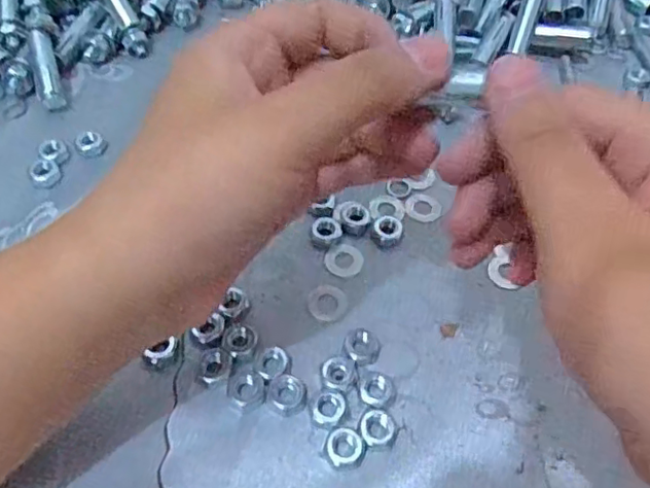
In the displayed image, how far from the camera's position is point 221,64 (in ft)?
0.594

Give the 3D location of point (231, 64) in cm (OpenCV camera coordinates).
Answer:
(-2.7, -5.3, 18.3)

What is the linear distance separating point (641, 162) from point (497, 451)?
0.118 m

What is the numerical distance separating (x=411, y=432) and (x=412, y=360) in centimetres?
2.8

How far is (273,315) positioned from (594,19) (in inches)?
10.43

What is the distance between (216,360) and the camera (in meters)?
0.234

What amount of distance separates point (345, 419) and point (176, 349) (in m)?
0.069

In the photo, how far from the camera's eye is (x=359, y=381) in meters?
0.232

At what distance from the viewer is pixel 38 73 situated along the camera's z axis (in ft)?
1.026

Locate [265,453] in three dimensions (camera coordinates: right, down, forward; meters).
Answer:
(-0.021, 0.073, 0.217)

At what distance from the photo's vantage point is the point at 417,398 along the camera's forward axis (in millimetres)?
230

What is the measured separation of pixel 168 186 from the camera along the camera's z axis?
0.161 meters

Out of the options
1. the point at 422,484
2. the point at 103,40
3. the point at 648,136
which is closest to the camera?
the point at 648,136

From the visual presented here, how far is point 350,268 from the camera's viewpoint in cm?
26.5

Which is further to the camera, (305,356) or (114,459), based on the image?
(305,356)

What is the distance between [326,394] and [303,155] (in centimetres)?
10.3

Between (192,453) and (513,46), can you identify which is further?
(513,46)

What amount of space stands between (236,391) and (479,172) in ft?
0.386

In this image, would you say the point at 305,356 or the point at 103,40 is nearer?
the point at 305,356

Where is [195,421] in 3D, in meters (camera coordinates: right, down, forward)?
(-0.046, 0.063, 0.222)

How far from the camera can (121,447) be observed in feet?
0.713

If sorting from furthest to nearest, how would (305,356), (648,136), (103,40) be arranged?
(103,40) → (305,356) → (648,136)

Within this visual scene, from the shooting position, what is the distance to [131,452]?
0.216 m
